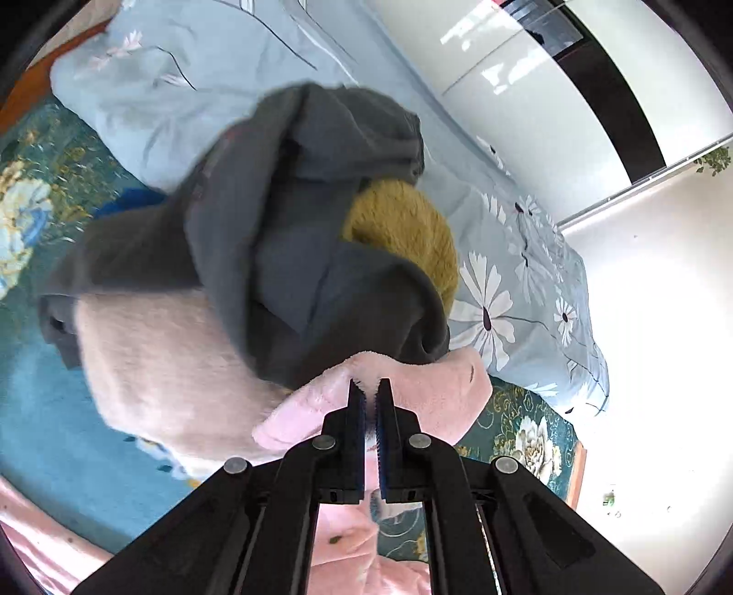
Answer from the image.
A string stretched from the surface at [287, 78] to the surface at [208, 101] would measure 15.8 centimetres.
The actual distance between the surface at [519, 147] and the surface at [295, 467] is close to 159.7 centimetres.
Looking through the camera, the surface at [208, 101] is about 32.4 centimetres away.
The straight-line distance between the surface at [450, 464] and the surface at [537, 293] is 71.4 centimetres.
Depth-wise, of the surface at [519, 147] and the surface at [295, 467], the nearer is the surface at [295, 467].
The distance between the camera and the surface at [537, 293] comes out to 63.4 centimetres.
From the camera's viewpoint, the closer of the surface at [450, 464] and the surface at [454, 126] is the surface at [450, 464].
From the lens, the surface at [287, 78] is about 37.9 centimetres away.
